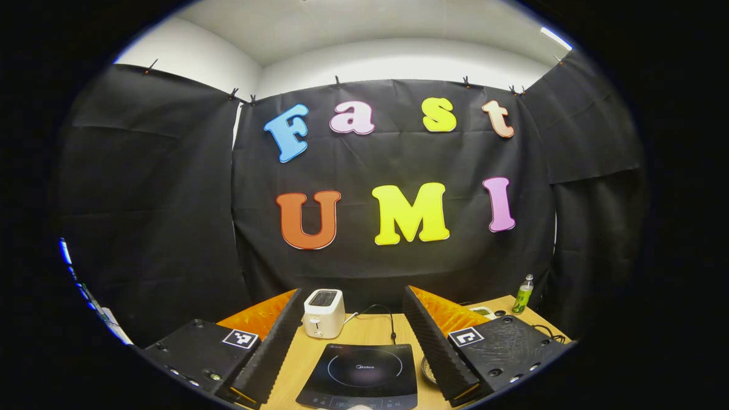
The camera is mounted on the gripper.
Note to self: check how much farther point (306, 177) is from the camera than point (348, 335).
It's 315 mm farther away.

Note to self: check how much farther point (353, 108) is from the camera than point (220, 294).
It's 246 mm farther away.

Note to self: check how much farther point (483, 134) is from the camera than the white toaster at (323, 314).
It's 312 mm farther away.

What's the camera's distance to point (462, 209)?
Roughly 809 mm.

